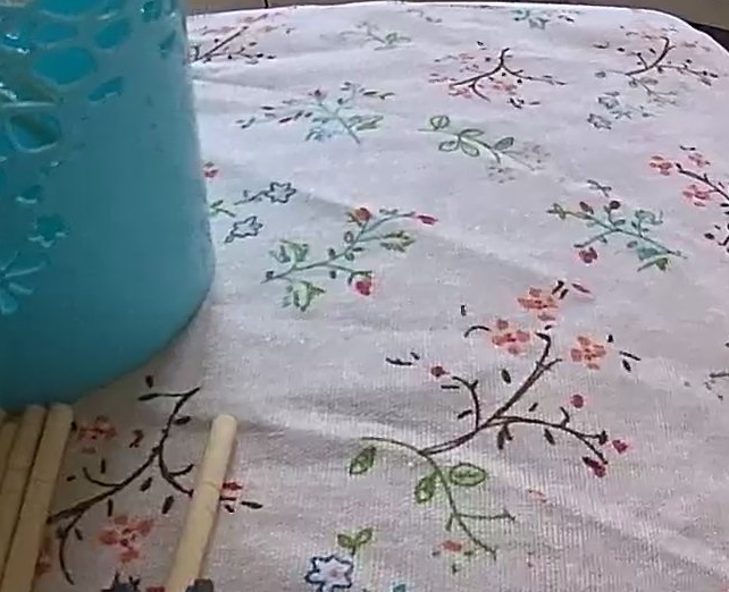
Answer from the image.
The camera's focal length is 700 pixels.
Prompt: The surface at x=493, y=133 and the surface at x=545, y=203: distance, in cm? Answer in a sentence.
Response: The straight-line distance between the surface at x=493, y=133 and the surface at x=545, y=203 is 4.2 centimetres.

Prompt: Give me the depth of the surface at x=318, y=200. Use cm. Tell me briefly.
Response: The camera depth at the surface at x=318, y=200 is 21.2 centimetres.

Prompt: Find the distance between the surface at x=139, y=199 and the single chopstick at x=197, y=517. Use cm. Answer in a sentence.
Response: The direct distance between the surface at x=139, y=199 and the single chopstick at x=197, y=517 works out to 6.7 centimetres.

